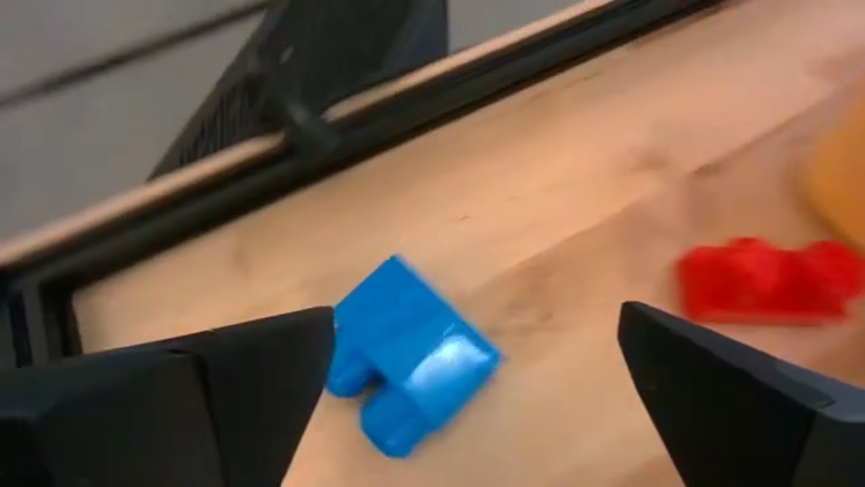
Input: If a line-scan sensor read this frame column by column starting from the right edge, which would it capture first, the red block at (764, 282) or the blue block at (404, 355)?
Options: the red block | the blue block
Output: the red block
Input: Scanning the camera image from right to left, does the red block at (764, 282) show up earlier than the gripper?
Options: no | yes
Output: yes
